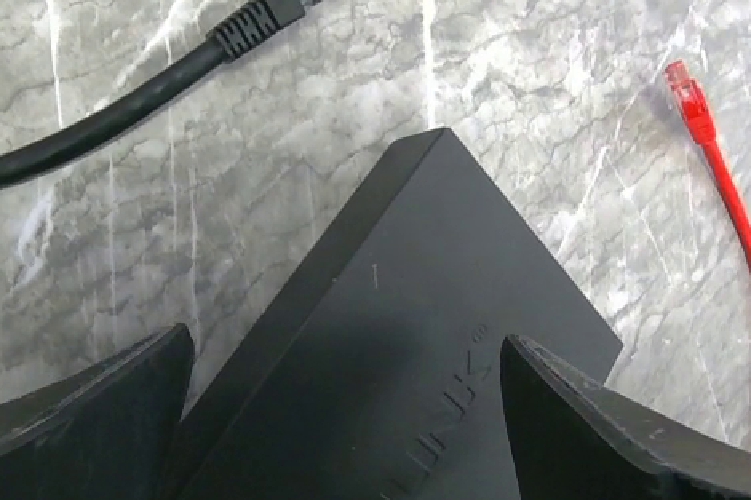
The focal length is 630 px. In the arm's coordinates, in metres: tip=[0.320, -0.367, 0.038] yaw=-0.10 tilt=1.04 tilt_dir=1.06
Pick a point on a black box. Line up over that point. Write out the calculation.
Black box: pixel (401, 412)
Where the gripper would land: (340, 346)
Error right in the picture ≈ 0.016 m
Error up in the picture ≈ -0.018 m
Picture right, in the arm's axes = (cos(yaw), sin(yaw)) = (cos(-0.10), sin(-0.10)) = (0.995, -0.100)
Picture up, in the arm's axes = (-sin(yaw), cos(yaw)) = (0.100, 0.995)
Move = error right × picture right + error up × picture up = 0.016 × (0.995, -0.100) + (-0.018) × (0.100, 0.995) = (0.014, -0.020) m
New position = tip + move = (0.320, -0.367) + (0.014, -0.020) = (0.334, -0.387) m
Distance to move = √(0.014² + (-0.020)²) = 0.024 m
Lined up before moving (within 0.02 m)? 0.024 ≥ 0.02, so no
